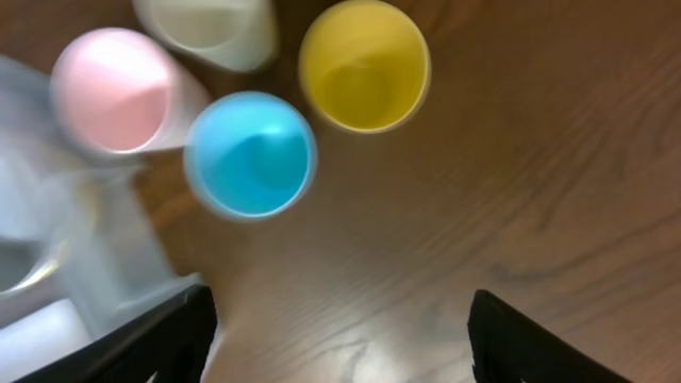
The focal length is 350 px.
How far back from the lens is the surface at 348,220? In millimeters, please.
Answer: About 292 millimeters.
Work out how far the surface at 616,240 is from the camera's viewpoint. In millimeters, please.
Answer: It's 281 millimeters away.
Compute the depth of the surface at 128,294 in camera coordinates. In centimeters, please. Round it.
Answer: Around 30 centimeters.
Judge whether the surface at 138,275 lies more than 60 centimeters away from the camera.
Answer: No
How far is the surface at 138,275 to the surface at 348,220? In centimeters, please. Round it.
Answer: Straight line: 19 centimeters.
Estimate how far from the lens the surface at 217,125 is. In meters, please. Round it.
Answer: It's 0.23 meters away.
